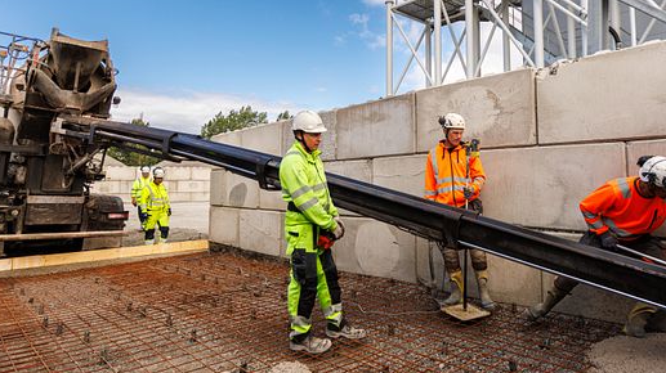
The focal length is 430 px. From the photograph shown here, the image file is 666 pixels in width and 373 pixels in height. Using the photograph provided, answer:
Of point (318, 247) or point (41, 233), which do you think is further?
point (41, 233)

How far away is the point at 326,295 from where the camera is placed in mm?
3397

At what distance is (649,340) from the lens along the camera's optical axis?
2.86m

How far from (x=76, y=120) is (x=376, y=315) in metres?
5.52

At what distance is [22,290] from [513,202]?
568 centimetres

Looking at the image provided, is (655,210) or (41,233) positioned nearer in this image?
(655,210)

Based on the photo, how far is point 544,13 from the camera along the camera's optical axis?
1129cm

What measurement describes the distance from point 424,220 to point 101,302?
146 inches

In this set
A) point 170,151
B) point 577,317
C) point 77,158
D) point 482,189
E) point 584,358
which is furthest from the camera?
point 77,158

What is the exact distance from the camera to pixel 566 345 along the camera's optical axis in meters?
2.99

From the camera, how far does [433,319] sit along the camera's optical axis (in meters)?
3.80

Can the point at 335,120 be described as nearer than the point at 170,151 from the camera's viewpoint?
No

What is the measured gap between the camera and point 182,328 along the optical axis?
151 inches

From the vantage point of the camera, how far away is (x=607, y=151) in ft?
11.0

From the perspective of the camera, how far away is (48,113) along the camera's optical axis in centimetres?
733

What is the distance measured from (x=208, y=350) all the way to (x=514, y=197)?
9.82ft

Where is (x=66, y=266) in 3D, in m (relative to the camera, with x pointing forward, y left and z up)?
(6.67, 3.79, -1.17)

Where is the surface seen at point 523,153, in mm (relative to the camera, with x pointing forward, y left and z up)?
(3919, -1840, 315)

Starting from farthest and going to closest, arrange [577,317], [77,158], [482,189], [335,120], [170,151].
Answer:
[77,158] → [335,120] → [170,151] → [482,189] → [577,317]

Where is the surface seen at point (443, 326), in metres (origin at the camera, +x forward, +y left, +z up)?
(3.62, -0.98, -1.23)

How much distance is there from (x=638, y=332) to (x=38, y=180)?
8297mm

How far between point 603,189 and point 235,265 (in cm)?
541

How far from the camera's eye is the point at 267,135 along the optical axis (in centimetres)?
739
